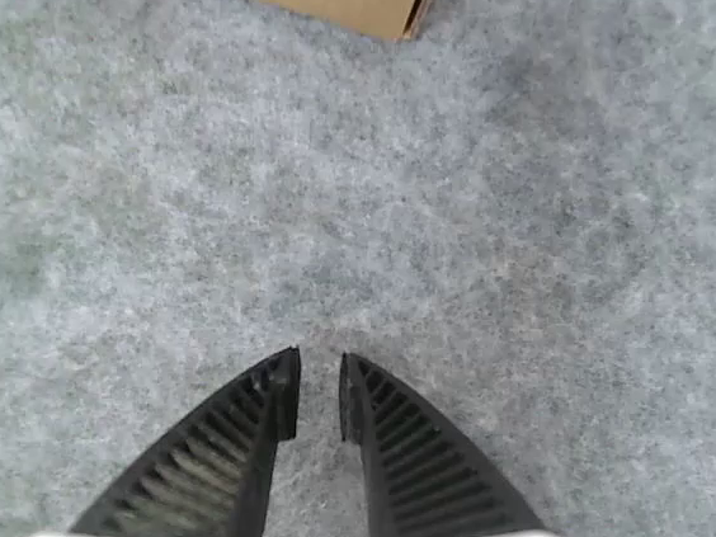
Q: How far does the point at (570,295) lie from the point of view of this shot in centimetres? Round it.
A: 14
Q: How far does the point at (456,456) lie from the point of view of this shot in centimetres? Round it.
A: 10
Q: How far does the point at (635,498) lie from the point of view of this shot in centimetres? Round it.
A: 14
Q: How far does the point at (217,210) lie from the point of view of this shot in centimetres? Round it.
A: 14
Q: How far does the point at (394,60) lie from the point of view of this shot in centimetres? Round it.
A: 15
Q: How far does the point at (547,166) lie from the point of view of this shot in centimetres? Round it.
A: 15
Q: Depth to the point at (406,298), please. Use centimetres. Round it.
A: 14
